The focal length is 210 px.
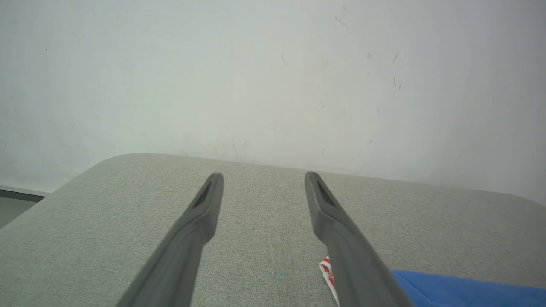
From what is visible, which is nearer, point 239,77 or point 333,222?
point 333,222

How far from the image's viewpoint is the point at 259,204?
13.80 inches

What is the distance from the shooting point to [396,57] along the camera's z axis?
50.1 cm

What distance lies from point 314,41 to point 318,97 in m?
0.136

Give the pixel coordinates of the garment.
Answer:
(447,291)

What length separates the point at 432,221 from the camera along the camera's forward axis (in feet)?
1.107

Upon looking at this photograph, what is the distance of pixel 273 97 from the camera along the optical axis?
569 millimetres

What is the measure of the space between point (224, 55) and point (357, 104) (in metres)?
0.367

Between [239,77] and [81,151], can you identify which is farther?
[81,151]

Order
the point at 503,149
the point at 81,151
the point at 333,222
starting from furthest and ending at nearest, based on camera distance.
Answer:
the point at 81,151 → the point at 503,149 → the point at 333,222

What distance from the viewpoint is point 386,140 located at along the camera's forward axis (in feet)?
1.964

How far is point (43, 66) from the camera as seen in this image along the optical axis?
575mm

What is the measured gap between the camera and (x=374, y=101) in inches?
21.78

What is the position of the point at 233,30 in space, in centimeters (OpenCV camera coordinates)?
(-9.0, -28.0, 50.1)

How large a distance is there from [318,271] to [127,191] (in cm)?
33.1

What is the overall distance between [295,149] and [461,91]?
459 mm

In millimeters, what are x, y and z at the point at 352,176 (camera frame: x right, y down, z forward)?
(180, 63, 463)

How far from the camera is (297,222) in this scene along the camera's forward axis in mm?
316
